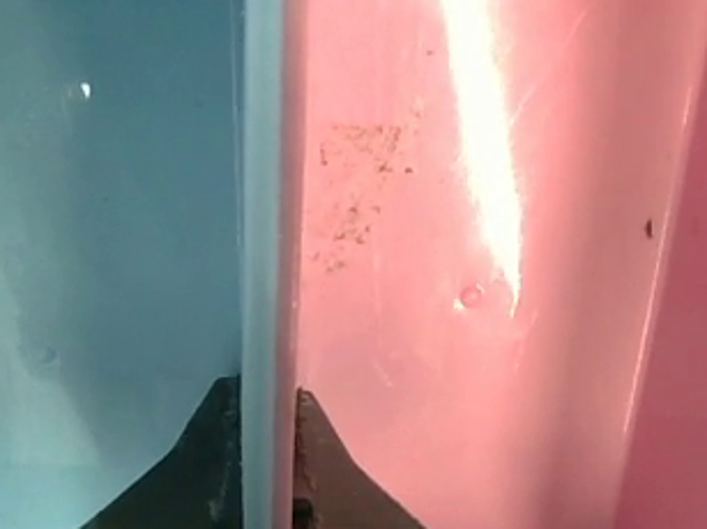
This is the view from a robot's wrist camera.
Could you estimate how far pixel [35, 277] is from the camera (inches)?
Answer:
6.0 inches or so.
Is pixel [104, 157] nearer the camera than pixel [383, 419], or is it the reverse?
Answer:
Pixel [104, 157] is nearer.
I need to know which is nearer the camera, pixel [528, 10] or pixel [33, 373].
Answer:
Pixel [528, 10], by the look of it.
For the log: distance between pixel [150, 24] and pixel [528, 10] (inches)?
Answer:
Roughly 2.3 inches.
Depth estimate for pixel [645, 5], please. Use inches.
Answer:
5.7 inches from the camera.
In this picture, how far from the camera is pixel [150, 24] (inches)?
Answer:
Depth: 5.3 inches.
Distance between pixel [33, 373] and pixel [35, 277] please
Use inches.
Answer:
Close to 0.8 inches.
